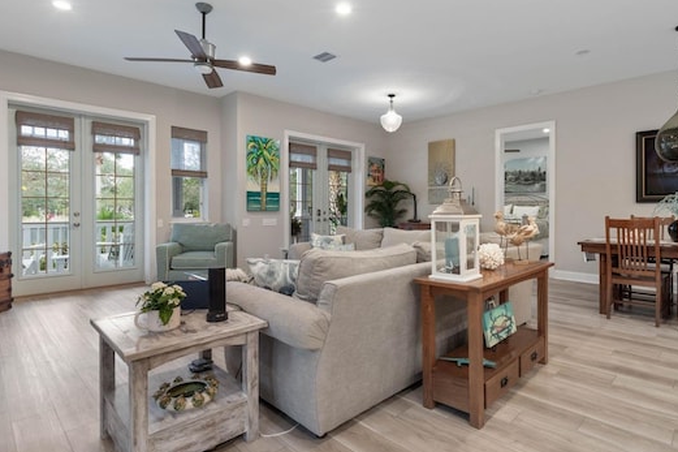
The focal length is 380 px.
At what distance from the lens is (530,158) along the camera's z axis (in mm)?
8967

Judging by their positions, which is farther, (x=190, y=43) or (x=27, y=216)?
(x=27, y=216)

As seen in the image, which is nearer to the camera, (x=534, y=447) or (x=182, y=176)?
(x=534, y=447)

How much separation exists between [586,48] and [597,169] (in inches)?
78.1

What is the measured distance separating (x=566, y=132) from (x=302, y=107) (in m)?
4.26

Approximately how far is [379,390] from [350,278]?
681 mm

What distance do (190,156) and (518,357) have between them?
17.7 feet

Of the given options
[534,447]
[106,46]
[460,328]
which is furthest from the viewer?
[106,46]

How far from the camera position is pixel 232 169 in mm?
5993

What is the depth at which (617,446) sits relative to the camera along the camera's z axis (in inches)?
70.7

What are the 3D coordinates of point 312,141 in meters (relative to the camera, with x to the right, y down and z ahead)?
(-0.47, -1.57, 7.09)

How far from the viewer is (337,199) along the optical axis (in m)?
7.71

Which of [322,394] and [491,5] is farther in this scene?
[491,5]

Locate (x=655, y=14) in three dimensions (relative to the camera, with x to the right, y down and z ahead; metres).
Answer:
(2.92, -1.94, 3.41)

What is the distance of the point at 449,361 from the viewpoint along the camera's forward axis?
229 cm

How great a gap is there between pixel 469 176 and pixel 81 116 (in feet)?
19.8

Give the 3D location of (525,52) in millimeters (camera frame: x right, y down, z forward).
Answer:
(2133, -1981, 4290)

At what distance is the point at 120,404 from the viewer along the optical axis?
183cm

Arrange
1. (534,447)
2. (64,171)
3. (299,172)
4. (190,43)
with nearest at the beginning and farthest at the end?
(534,447)
(190,43)
(64,171)
(299,172)

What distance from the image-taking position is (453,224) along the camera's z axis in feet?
7.00

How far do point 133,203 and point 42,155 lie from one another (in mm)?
1190

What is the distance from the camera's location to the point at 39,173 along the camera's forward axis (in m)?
4.95

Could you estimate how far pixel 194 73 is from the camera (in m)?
5.15
